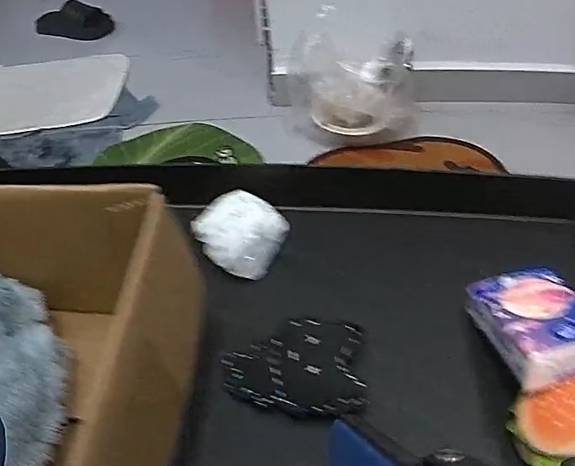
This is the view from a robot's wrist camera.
Query: What depth would a depth sensor at the camera report for the tissue pack at [544, 326]?
Result: Estimated at 27.3 cm.
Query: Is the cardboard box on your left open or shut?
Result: The cardboard box is open.
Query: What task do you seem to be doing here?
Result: Sorting items into a box
Query: What distance is the black tray at [400, 255] from the camera at?
Result: I'd say 35.3 cm.
Query: How far back from the lens is the black patterned cloth at [295, 369]?
Result: The black patterned cloth at [295, 369] sits about 29.4 cm away.
Query: distance from the black tray at [400, 255] to the white soft ball at [239, 242]?
Result: Around 9.2 cm, point to point.
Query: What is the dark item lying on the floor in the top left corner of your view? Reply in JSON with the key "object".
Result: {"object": "slipper"}
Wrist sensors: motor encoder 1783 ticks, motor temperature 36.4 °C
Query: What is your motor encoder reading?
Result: Your motor encoder reads 1783 ticks.
